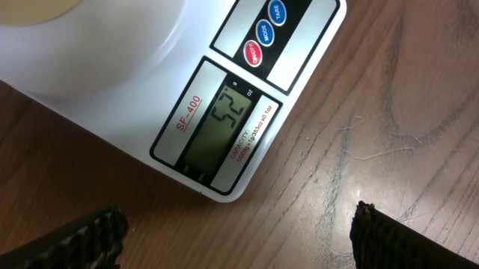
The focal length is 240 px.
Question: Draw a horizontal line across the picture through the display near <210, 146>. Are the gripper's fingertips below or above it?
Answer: Below

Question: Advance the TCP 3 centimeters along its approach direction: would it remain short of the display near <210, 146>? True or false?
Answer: True

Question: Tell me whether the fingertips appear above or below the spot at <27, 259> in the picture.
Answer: Above

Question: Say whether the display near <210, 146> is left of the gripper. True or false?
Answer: True

